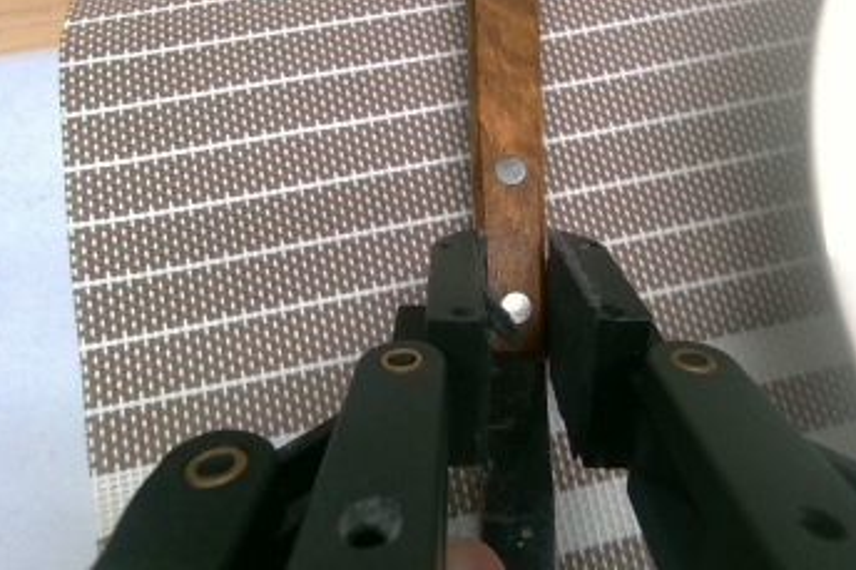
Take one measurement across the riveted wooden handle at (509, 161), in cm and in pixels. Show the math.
True size ≈ 1.3 cm
Edge pixels: (473, 163), (542, 161)
Size in the image = √((542 - 473)² + (163 - 161)²) = 69 px
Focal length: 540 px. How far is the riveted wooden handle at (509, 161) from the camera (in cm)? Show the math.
Depth = focal length · true size / size in the image = 540 · 1.3 / 69 = 10.2 cm
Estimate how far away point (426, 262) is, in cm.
11.8
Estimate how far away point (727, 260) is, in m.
0.120
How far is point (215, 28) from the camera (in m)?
0.128
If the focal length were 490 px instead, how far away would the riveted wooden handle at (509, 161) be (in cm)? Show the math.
Depth = focal length · true size / size in the image = 490 · 1.3 / 69 = 9.2 cm
